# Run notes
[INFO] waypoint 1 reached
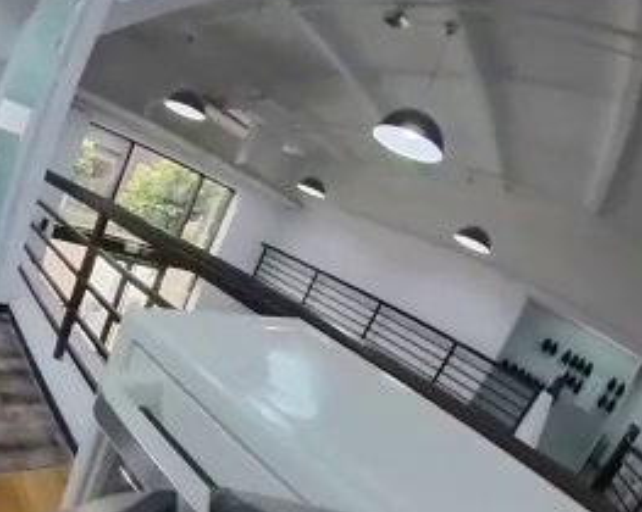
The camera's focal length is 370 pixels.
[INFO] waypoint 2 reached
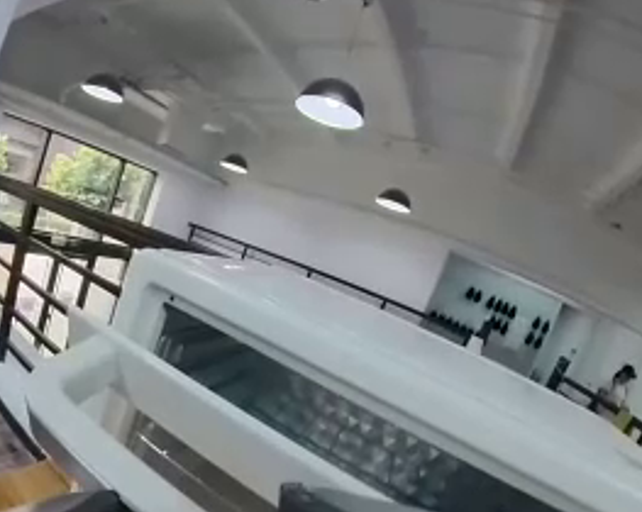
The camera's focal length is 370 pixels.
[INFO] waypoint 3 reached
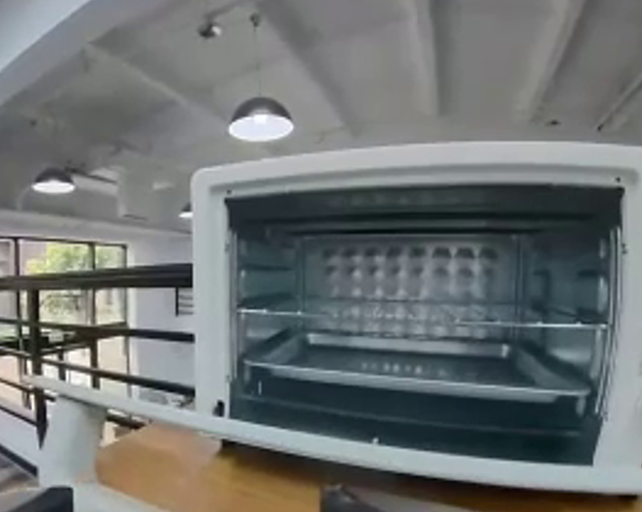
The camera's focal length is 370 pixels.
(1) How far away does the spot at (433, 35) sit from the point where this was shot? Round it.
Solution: Its depth is about 4.1 m.
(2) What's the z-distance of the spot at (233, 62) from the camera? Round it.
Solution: Roughly 4.1 m from the viewpoint.
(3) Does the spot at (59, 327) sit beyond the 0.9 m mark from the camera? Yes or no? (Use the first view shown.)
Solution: Yes.
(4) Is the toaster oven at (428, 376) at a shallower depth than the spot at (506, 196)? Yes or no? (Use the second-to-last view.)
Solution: Yes.
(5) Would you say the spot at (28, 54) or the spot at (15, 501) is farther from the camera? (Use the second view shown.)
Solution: It's the spot at (28, 54).
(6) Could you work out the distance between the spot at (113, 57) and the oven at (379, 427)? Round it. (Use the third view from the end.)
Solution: About 5.5 m apart.
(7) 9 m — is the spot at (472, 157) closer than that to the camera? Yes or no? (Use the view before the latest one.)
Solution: Yes.
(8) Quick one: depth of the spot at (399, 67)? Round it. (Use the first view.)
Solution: Close to 4.2 m.
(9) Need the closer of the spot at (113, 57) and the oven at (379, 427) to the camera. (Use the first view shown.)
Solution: The oven at (379, 427).
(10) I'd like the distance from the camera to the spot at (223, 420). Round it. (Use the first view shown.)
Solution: 0.2 m.
